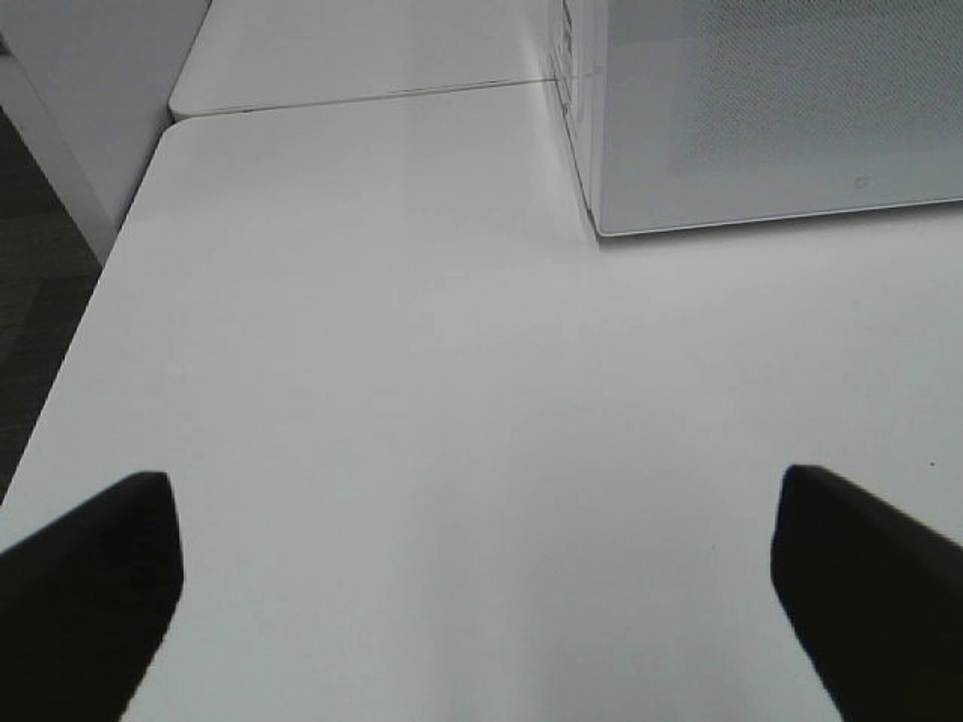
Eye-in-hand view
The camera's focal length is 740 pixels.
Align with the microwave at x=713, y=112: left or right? Right
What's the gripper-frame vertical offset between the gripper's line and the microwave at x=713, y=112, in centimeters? Up 3.4 cm
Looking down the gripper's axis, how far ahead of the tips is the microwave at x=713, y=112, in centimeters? 37.2 cm
